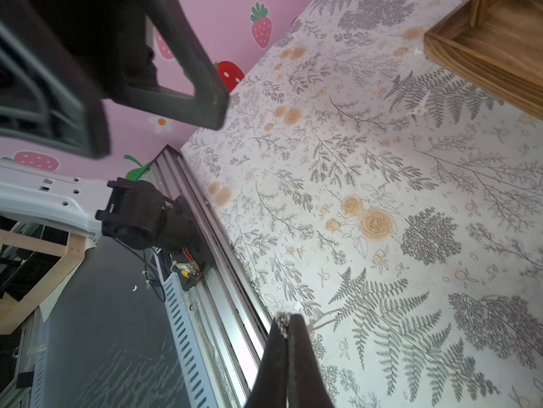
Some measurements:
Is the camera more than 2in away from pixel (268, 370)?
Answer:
yes
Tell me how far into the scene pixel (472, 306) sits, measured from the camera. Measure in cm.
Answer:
22cm, roughly.
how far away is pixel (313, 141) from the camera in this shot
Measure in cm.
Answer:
It's 41cm away.
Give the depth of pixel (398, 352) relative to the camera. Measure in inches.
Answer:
It's 9in away.
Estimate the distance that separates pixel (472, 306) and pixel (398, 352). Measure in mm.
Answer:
Straight line: 86mm.
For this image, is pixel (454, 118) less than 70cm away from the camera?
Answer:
yes
